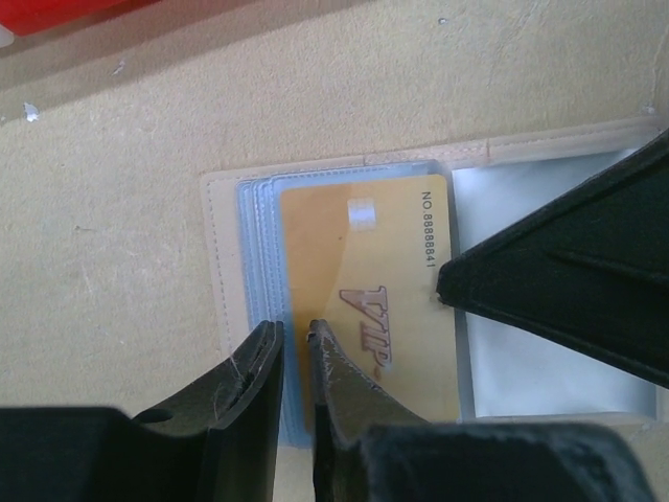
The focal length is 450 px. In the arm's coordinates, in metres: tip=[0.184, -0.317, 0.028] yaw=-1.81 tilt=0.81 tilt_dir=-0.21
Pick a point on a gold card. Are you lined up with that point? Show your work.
Gold card: pixel (365, 227)
Spot straight below the gripper: (298, 322)
Gap right in the image ~ 0.023 m
Gap up in the image ~ 0.034 m
Image right, in the arm's axes = (cos(yaw), sin(yaw)) = (cos(-1.81), sin(-1.81)) = (-0.237, -0.972)
Image up, in the arm's axes = (-sin(yaw), cos(yaw)) = (0.972, -0.237)
Move = gap right * image right + gap up * image up = 0.023 * (-0.237, -0.972) + 0.034 * (0.972, -0.237) = (0.028, -0.030) m
New position = tip + move = (0.184, -0.317) + (0.028, -0.030) = (0.212, -0.347) m
Distance to move = sqrt(0.028**2 + (-0.030)**2) = 0.041 m
Lined up (within 0.02 m)? 0.041 >= 0.02, so no
